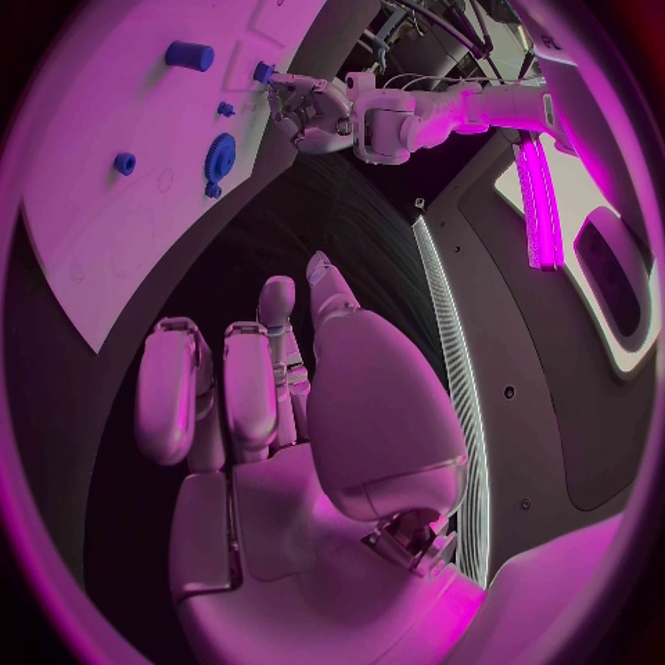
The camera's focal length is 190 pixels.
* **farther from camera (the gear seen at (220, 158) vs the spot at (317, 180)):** The spot at (317, 180)
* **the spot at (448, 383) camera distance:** 4.2 feet
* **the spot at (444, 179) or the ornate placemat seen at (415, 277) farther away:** Ornate placemat not visible
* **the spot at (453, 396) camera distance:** 3.9 feet
